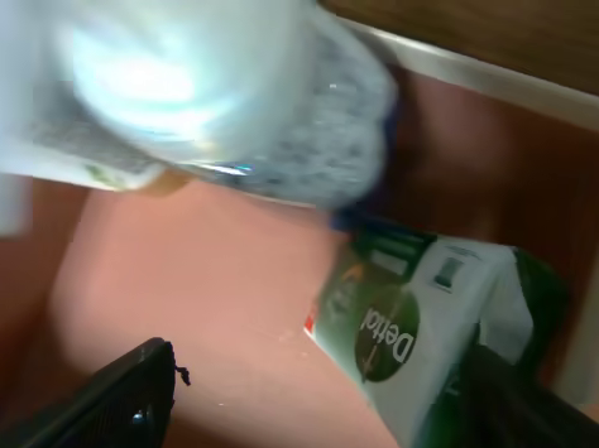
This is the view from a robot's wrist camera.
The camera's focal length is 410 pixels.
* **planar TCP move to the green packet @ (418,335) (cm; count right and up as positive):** 2.7, 0.4
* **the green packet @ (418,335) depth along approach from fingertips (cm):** 1.0
